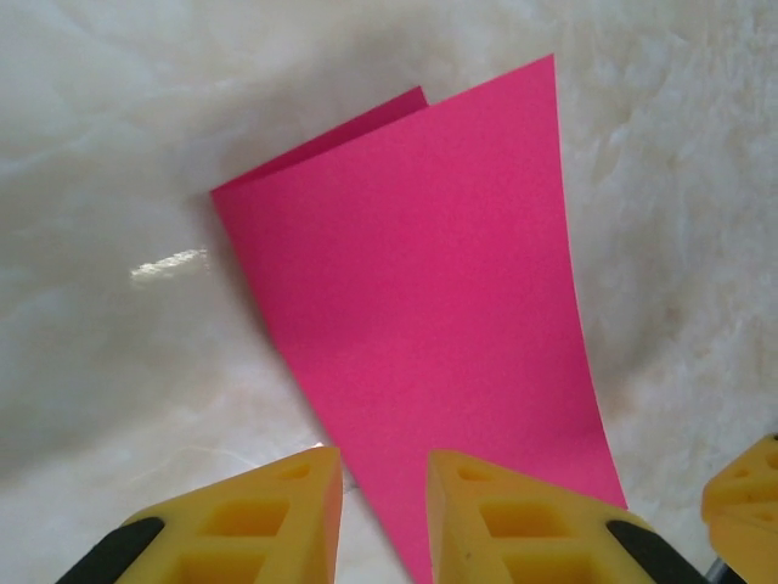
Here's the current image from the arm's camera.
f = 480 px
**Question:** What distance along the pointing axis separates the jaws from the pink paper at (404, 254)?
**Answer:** Close to 8.1 cm.

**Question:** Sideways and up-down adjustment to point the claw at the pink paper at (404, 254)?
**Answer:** Go 0.6 cm to the right and 1.4 cm up.

